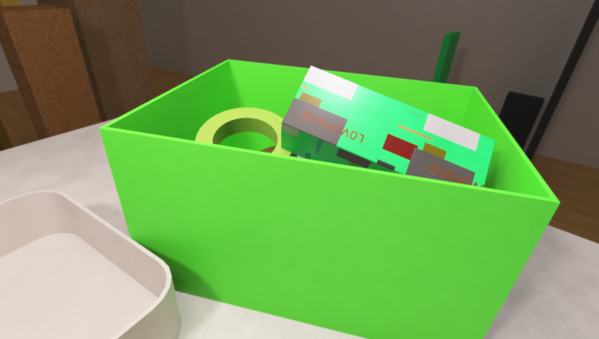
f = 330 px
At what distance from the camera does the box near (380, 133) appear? About 12.9 inches.
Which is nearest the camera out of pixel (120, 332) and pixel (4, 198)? Pixel (120, 332).
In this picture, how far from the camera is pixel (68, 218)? About 19.0 inches.
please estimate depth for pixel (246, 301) About 15.9 inches.
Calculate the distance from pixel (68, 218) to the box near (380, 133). About 17.9 inches.
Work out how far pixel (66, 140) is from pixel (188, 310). About 22.9 inches.
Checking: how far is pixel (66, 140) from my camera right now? About 29.8 inches.
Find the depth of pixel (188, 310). About 15.9 inches.
